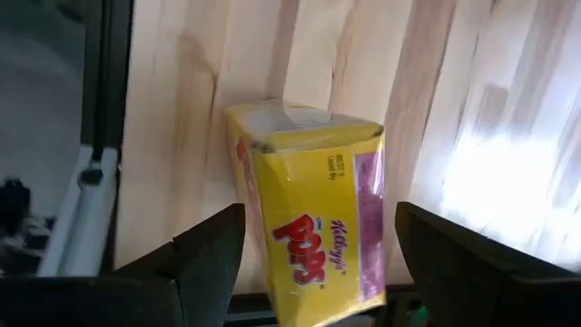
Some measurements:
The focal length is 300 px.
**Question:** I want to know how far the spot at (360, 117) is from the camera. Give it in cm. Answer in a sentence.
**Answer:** The spot at (360, 117) has a depth from the camera of 22.8 centimetres.

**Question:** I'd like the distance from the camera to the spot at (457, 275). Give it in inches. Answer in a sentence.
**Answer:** In this image, the depth of the spot at (457, 275) is roughly 2.8 inches.

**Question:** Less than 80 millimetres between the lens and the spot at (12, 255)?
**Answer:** nope

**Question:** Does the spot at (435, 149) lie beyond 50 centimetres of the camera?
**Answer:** nope

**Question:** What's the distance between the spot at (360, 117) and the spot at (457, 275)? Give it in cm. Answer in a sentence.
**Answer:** The actual distance between the spot at (360, 117) and the spot at (457, 275) is close to 16.9 centimetres.

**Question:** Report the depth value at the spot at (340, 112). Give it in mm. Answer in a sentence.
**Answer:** From the lens, the spot at (340, 112) is about 221 millimetres away.

